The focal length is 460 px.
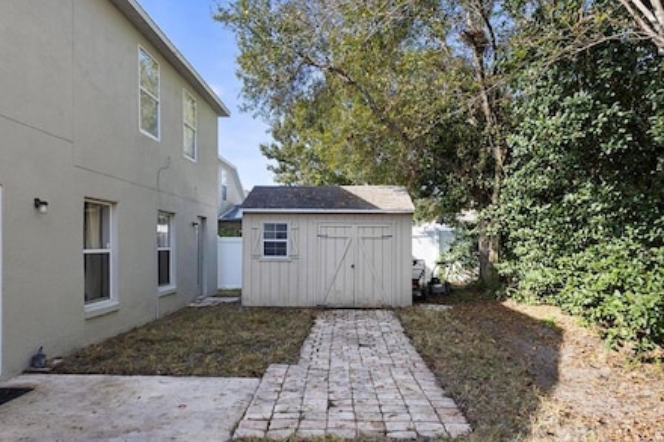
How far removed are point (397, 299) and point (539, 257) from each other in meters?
3.18

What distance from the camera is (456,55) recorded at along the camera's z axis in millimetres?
10938

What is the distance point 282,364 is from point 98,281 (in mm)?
3434

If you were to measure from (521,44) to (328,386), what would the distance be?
528 cm

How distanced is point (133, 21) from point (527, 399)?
8240mm

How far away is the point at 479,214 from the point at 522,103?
3437mm

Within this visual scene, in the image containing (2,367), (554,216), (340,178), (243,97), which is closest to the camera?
(2,367)

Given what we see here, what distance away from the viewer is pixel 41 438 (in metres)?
3.52

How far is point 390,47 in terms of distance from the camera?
10.7 metres

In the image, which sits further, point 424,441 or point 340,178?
point 340,178

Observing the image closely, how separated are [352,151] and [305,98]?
1908mm

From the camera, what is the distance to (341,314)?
975 centimetres

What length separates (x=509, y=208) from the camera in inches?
405

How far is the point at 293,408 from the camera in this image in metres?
4.17

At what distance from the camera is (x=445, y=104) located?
1031cm

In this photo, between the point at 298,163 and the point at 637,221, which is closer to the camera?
the point at 637,221

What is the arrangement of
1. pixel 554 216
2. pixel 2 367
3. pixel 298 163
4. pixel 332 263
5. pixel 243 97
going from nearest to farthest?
pixel 2 367
pixel 554 216
pixel 332 263
pixel 243 97
pixel 298 163

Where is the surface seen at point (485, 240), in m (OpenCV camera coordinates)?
(3.99, 0.53, 11.92)

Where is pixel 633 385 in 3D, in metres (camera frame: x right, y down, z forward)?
(3.24, 1.77, 4.84)

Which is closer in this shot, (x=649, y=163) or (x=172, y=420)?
(x=172, y=420)

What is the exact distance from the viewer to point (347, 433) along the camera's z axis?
361 cm

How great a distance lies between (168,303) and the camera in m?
9.48

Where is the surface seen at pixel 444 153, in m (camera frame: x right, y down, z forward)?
(2.95, -1.75, 12.13)
